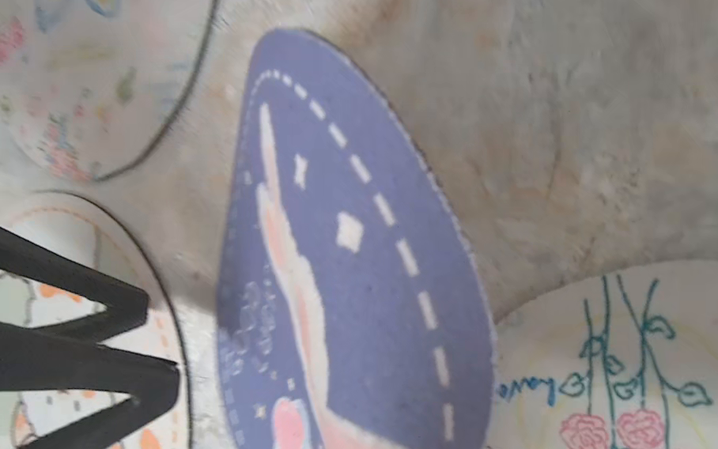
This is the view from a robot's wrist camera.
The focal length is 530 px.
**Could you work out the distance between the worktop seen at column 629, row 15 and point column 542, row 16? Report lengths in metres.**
That's roughly 0.023 metres.

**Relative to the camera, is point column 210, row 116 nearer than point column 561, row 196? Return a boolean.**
false

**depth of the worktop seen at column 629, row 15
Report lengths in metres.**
It's 0.143 metres away.

